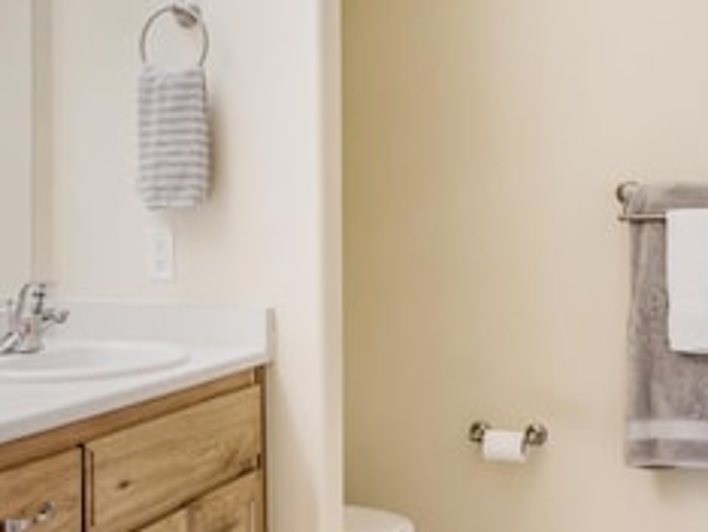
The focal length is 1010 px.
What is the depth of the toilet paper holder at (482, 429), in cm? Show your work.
Endpoints: (467, 431), (547, 436)
True size: about 21.8 cm
Size in pixels = sqrt((547 - 467)^2 + (436 - 431)^2) = 80 px
Depth = focal length * true size / size in pixels = 1010 * 21.8 / 80 = 275.2 cm
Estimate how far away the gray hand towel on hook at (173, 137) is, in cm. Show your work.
Endpoints: (173, 68), (175, 209)
True size: about 30.0 cm
Size in pixels = sqrt((175 - 173)^2 + (209 - 68)^2) = 141 px
Depth = focal length * true size / size in pixels = 1010 * 30.0 / 141 = 214.9 cm
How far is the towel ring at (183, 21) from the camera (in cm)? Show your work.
Endpoints: (137, 39), (209, 39)
True size: about 15.9 cm
Size in pixels = 209 - 137 = 72 px
Depth = focal length * true size / size in pixels = 1010 * 15.9 / 72 = 223.0 cm
